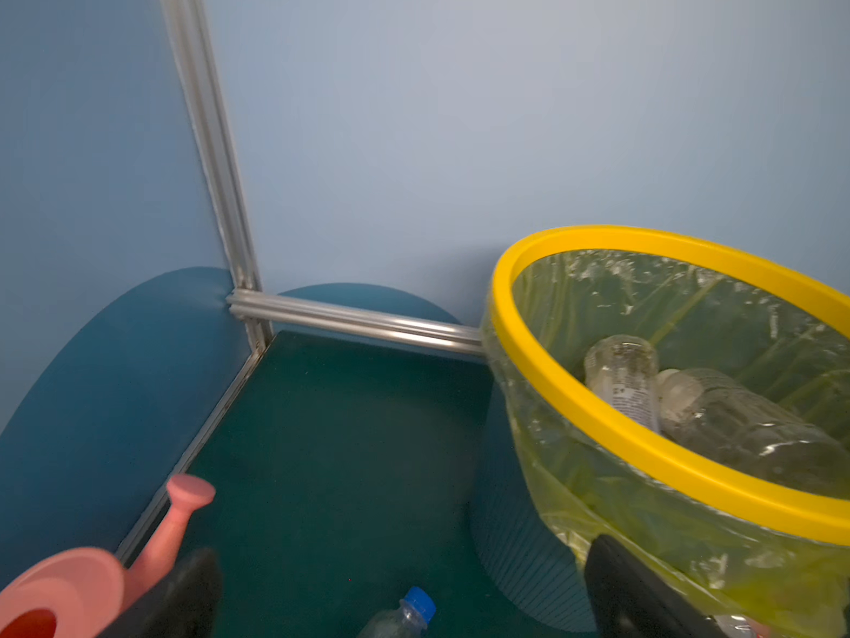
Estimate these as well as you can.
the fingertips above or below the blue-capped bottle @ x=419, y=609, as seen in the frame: Above
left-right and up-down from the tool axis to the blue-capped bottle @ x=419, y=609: Right by 2.4 cm, down by 26.6 cm
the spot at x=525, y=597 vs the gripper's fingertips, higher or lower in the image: Lower
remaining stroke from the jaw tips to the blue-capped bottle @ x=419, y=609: 14.4 cm
